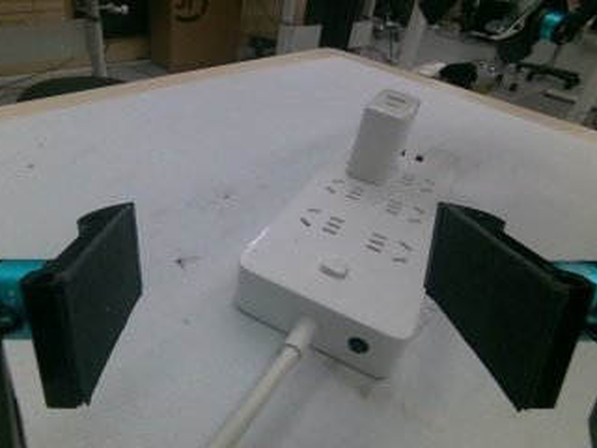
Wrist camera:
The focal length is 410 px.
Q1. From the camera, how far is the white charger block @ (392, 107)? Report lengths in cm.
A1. 25.0 centimetres from the camera.

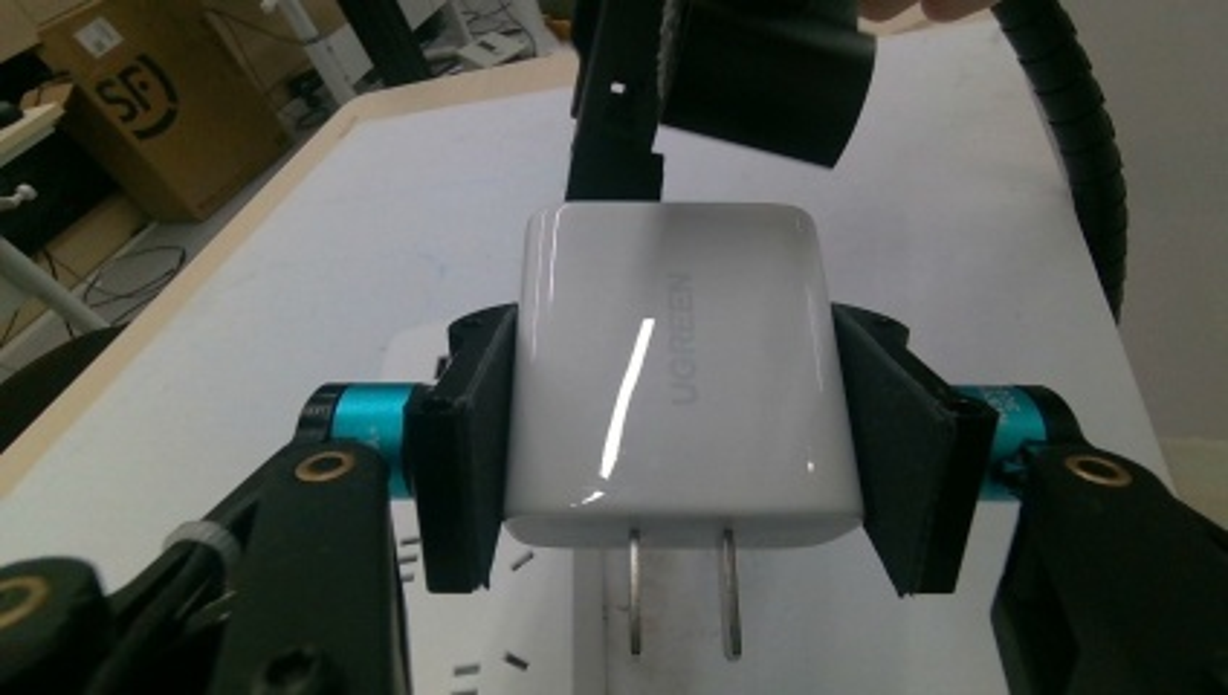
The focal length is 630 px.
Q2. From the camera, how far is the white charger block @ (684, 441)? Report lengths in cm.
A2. 9.2 centimetres from the camera.

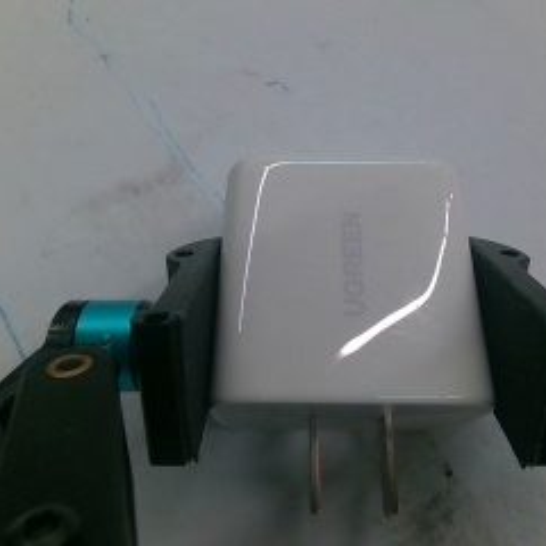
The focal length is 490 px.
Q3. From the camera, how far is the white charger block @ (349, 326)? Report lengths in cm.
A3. 8.1 centimetres from the camera.

